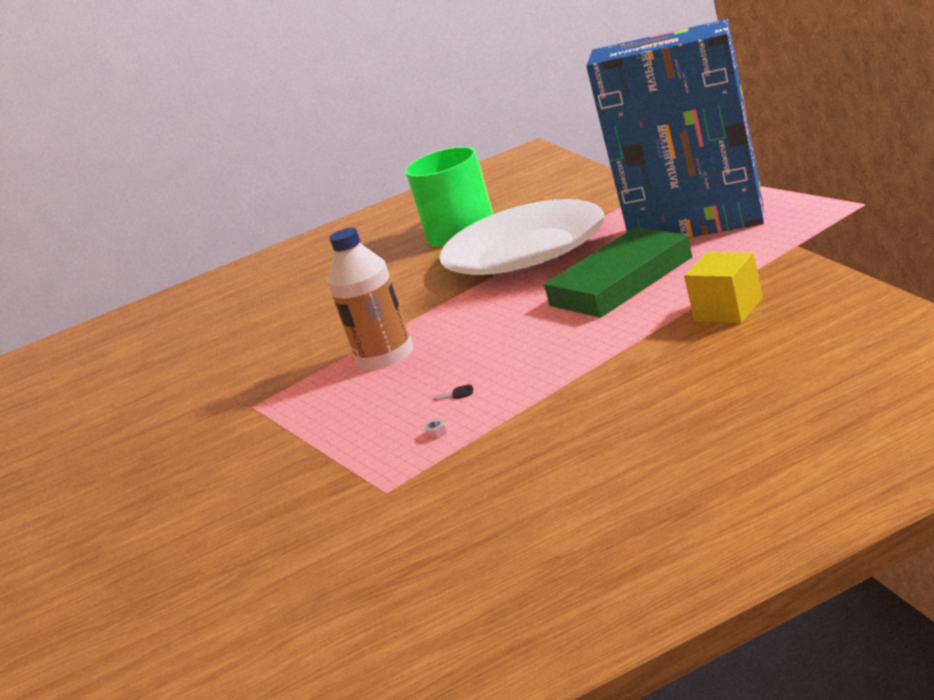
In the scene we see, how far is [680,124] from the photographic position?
140.0 cm

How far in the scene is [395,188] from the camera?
4.237m

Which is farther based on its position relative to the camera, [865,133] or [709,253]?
[865,133]

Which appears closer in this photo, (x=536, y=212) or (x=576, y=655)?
(x=576, y=655)

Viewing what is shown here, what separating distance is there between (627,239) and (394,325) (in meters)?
0.276

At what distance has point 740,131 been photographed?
1.391 m

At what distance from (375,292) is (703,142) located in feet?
1.280

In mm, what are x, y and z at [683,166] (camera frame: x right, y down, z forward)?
(236, -200, 1422)

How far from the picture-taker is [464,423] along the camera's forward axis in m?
1.227

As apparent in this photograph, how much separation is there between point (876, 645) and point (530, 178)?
988mm

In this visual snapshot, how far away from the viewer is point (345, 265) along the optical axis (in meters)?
1.345

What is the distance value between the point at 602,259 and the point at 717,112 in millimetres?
197

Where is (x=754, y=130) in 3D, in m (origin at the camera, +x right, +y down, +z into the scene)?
(0.448, -0.342, 2.036)

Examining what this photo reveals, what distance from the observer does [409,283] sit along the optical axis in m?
1.575

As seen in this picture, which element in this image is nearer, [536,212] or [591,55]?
[591,55]

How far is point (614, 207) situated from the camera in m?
1.608

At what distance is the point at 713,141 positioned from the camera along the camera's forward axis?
4.600ft
